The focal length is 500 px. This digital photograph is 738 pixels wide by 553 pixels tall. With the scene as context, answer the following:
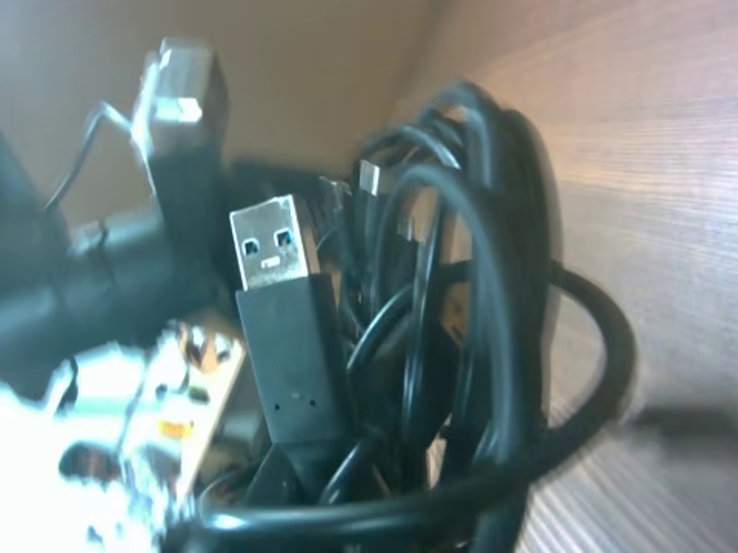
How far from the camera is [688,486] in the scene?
22.5cm

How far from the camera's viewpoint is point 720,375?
22.9cm

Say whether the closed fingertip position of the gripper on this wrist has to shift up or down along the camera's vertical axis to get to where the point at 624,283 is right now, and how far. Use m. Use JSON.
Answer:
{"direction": "up", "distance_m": 0.031}

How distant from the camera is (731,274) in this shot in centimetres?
24.0

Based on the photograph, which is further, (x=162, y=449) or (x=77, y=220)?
(x=162, y=449)

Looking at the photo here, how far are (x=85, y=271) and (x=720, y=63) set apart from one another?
0.335 meters

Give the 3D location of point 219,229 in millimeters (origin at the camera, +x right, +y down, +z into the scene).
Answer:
(-62, -19, 201)

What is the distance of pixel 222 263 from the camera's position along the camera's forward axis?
0.202 metres

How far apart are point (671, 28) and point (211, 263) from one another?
1.038 ft

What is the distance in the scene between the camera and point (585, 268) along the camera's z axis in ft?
1.051

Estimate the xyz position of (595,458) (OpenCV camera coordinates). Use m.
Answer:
(0.116, 0.094, 0.267)

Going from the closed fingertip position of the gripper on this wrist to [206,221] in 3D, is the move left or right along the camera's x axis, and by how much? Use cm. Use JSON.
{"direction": "left", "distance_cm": 5.7}

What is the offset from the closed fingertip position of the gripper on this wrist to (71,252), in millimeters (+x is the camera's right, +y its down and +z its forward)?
(-114, -44, 101)

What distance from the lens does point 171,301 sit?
20.1 centimetres

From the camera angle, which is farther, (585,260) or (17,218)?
(585,260)

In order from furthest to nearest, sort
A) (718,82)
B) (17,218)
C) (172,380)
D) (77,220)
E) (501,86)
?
(172,380), (77,220), (501,86), (718,82), (17,218)

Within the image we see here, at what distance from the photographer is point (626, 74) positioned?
0.346m

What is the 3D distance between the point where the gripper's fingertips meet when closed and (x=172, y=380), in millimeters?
2215

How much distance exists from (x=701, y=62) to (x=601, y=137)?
66 mm

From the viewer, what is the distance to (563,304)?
0.326 metres

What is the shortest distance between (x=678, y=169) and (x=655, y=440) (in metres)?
0.144

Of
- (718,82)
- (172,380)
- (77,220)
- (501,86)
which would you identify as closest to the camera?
(718,82)

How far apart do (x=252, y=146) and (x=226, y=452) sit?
1.812 m

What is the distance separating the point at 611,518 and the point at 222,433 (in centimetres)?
218.2

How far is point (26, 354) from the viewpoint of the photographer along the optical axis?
0.628 ft

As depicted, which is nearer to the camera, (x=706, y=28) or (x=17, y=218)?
(x=17, y=218)

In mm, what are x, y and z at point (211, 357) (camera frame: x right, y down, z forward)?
(-655, 335, 2018)
